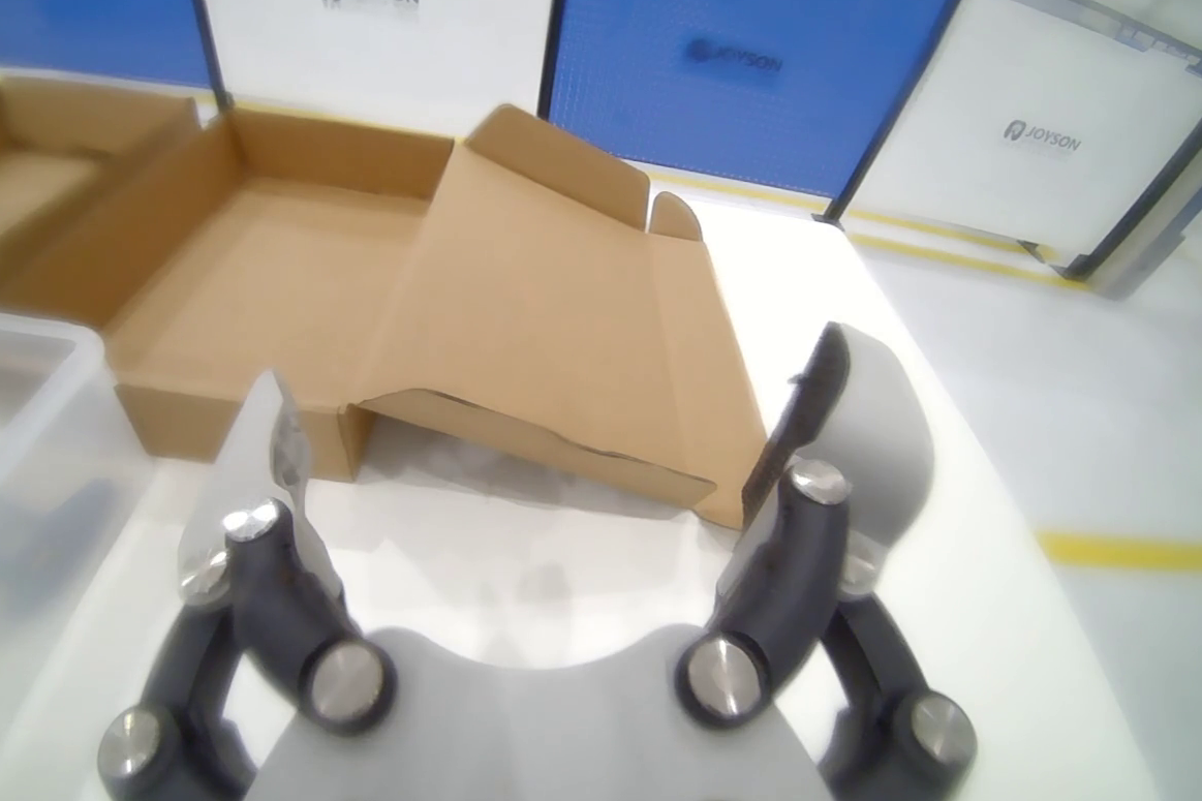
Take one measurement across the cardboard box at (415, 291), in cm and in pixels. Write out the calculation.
Real size ≈ 49.0 cm
Endpoints: (50, 246), (731, 330)
Size in pixels = √((731 - 50)² + (330 - 246)²) = 686 px
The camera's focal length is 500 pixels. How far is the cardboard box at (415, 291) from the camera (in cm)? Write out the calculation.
Depth = focal length × real size / size in pixels = 500 × 49.0 / 686 = 35.7 cm
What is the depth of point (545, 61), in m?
2.103
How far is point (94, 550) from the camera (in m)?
0.232
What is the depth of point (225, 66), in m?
2.225
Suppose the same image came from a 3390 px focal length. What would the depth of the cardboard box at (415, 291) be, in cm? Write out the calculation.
Depth = focal length × real size / size in pixels = 3390 × 49.0 / 686 = 242.1 cm
